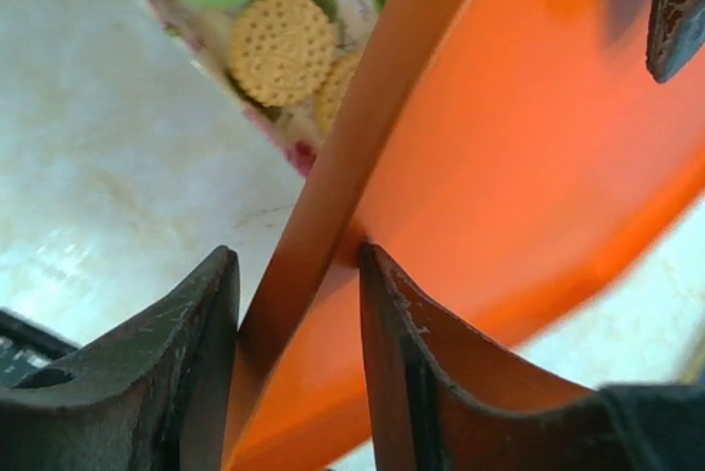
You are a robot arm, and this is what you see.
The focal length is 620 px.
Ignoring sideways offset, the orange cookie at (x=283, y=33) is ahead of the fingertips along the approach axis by 13.1 centimetres.
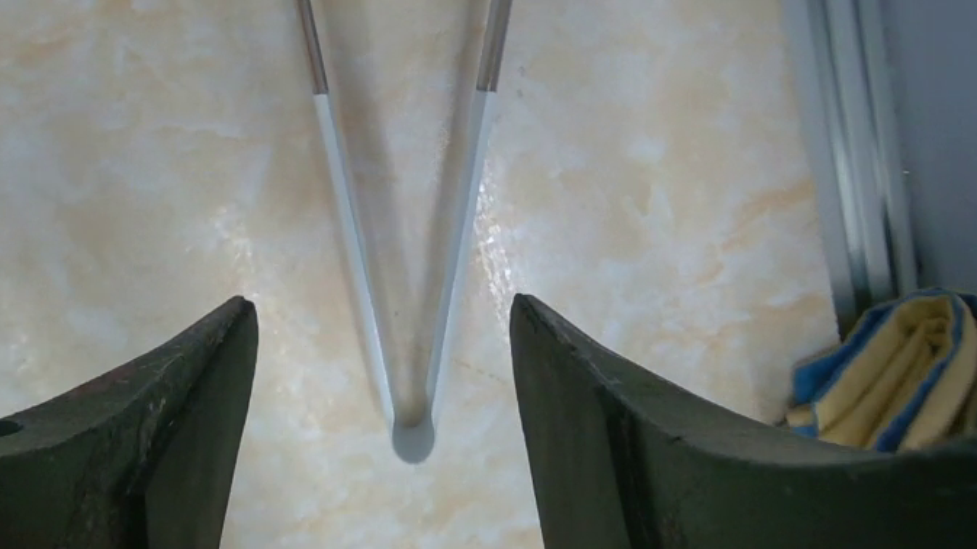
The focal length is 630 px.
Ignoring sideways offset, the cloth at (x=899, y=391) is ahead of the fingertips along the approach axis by 3.0 centimetres.
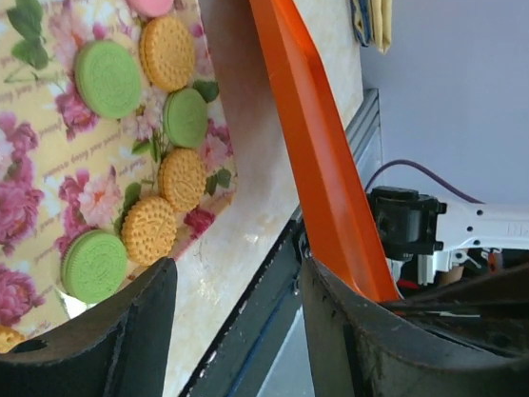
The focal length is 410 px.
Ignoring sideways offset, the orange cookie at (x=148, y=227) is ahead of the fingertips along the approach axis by 9.2 centimetres.
